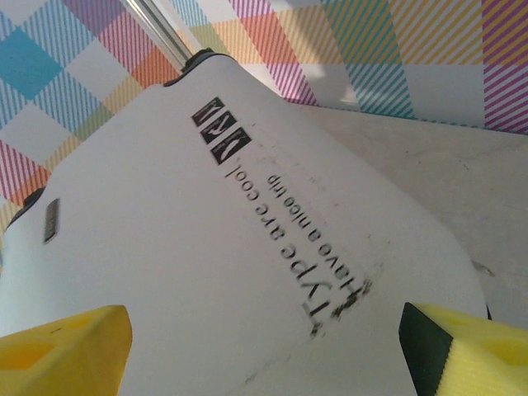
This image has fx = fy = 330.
Q: gap between jaw tips and the printed lid at (247, 231), in cm? A rough figure will do.
A: 8 centimetres
